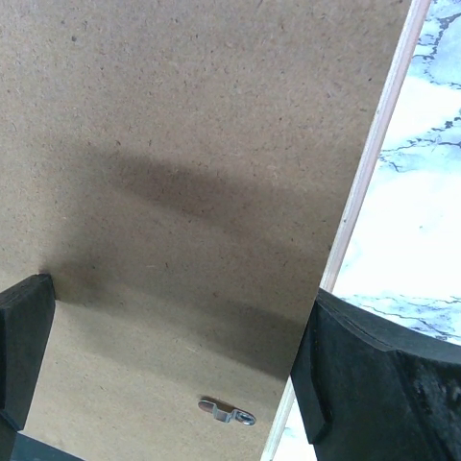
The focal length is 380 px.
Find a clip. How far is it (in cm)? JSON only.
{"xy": [227, 414], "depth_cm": 14.4}
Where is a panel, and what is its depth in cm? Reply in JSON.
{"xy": [158, 144], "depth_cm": 10.2}
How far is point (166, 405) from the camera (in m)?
0.15
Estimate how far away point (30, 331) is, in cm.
12.3
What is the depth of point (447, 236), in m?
0.16
